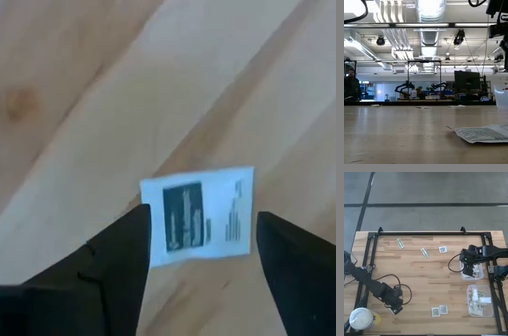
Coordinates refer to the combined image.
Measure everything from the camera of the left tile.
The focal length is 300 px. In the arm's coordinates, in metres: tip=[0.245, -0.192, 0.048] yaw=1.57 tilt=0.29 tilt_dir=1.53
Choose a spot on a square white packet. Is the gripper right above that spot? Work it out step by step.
Square white packet: pixel (202, 215)
Where the gripper would land: (172, 181)
Gap right in the image ≈ 0.016 m
Gap up in the image ≈ -0.021 m
Image right, in the arm's axes = (cos(yaw), sin(yaw)) = (cos(1.57), sin(1.57)) = (0.001, 1.000)
Image up, in the arm's axes = (-sin(yaw), cos(yaw)) = (-1.000, 0.001)
Move = gap right × image right + gap up × image up = 0.016 × (0.001, 1.000) + (-0.021) × (-1.000, 0.001) = (0.021, 0.016) m
Goal = tip + move = (0.245, -0.192) + (0.021, 0.016) = (0.266, -0.176) m
Distance to move = √(0.021² + 0.016²) = 0.026 m
Lined up (within 0.02 m)? 0.026 ≥ 0.02, so no
